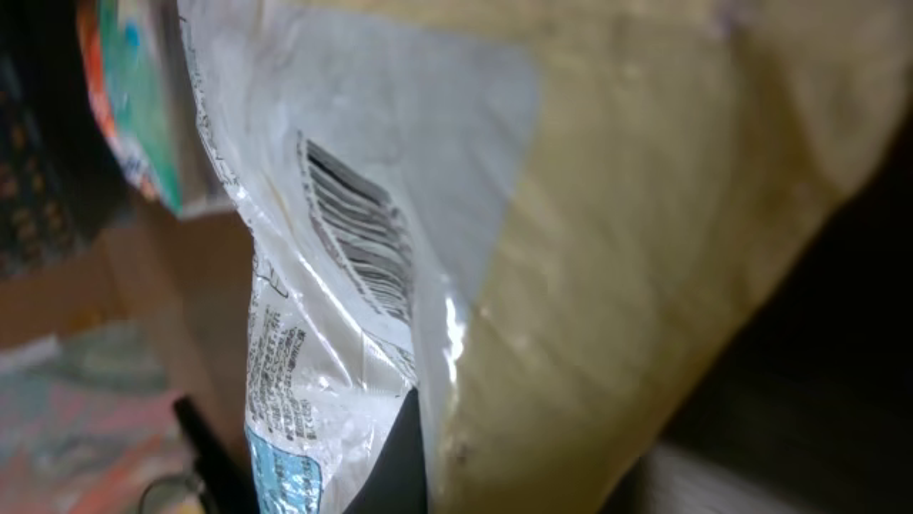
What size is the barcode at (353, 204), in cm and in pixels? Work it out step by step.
Physical size ≈ 3.3 cm
Edge pixels: (321, 149), (410, 299)
Size in the image = √((410 − 321)² + (299 − 149)²) = 174 px
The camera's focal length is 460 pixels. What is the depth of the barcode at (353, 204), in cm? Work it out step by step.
Distance from the camera = focal length × physical size / size in the image = 460 × 3.3 / 174 = 8.7 cm
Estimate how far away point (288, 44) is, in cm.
9.3
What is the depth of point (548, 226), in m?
0.066
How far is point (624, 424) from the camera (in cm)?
6.8
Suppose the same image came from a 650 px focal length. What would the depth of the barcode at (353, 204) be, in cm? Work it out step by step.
Distance from the camera = focal length × physical size / size in the image = 650 × 3.3 / 174 = 12.3 cm
